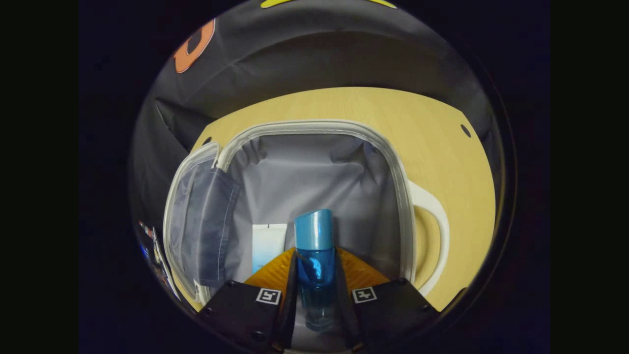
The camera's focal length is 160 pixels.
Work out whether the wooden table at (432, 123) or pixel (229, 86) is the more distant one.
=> Probably pixel (229, 86).
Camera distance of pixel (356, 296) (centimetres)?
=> About 6.2cm from the camera.
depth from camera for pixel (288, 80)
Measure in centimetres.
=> Approximately 37.1cm.
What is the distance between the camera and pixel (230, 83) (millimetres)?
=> Around 327mm.
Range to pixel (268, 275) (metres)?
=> Roughly 0.091m.
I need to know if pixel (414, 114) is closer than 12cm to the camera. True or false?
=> false
